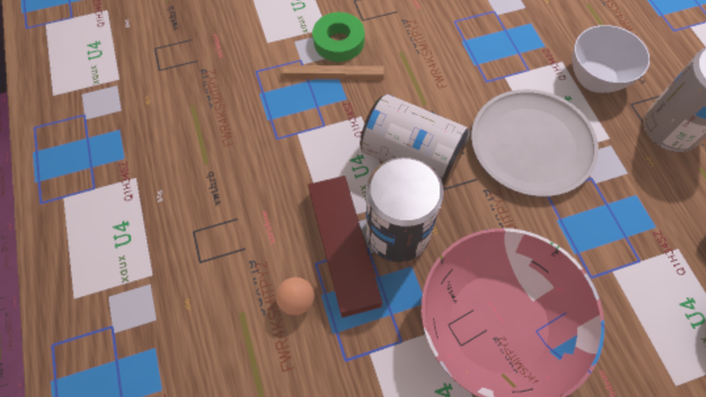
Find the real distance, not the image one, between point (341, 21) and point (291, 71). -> 10 centimeters.
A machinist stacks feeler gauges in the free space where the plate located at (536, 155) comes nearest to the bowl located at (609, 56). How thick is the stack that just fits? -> 3 centimeters.
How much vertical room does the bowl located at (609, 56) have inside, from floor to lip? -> 4 centimeters.
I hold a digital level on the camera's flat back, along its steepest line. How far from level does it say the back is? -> 27 deg.
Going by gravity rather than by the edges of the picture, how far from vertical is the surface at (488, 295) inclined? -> 90 deg.
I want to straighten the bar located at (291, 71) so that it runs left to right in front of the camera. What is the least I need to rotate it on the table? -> 1 deg.
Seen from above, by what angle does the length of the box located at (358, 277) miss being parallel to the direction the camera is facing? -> 12 deg.
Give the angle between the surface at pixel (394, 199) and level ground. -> 0 deg.
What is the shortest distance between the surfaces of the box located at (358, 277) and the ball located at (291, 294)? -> 2 centimeters.
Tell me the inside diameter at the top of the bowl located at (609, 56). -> 9 centimeters.
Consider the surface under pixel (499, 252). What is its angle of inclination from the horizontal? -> 52 deg.
